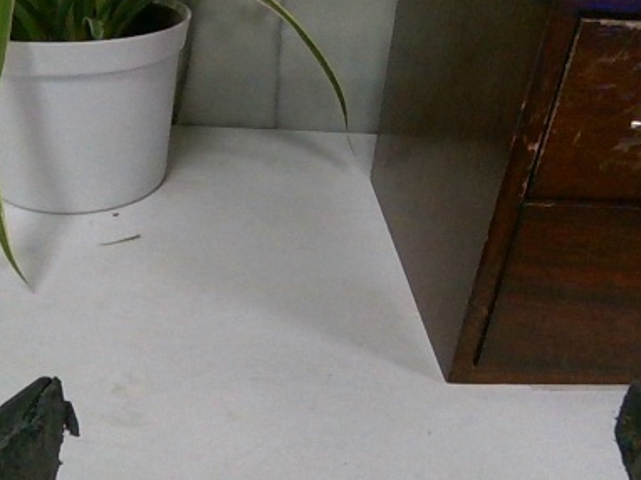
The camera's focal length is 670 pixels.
the drawer at 609,120 side-to-side offset from the fingertips - right 12.7 cm
remaining stroke from the jaw tips to the drawer at 609,120 - 18.8 cm
